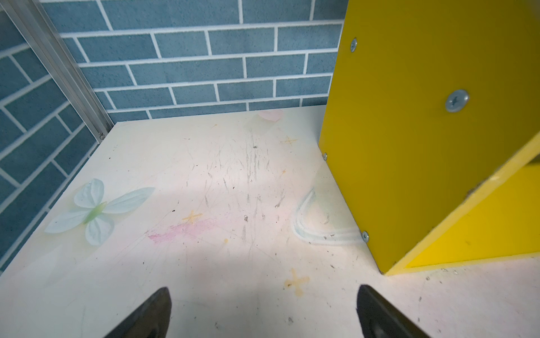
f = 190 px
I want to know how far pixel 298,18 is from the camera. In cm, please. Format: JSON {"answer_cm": 33.5}
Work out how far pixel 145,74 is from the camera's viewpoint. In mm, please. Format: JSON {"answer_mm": 366}
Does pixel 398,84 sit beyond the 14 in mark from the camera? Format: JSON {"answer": false}
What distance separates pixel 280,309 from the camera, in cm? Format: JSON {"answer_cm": 16.4}
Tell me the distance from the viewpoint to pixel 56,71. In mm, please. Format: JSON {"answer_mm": 323}
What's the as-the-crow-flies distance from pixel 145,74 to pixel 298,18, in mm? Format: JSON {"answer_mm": 302}
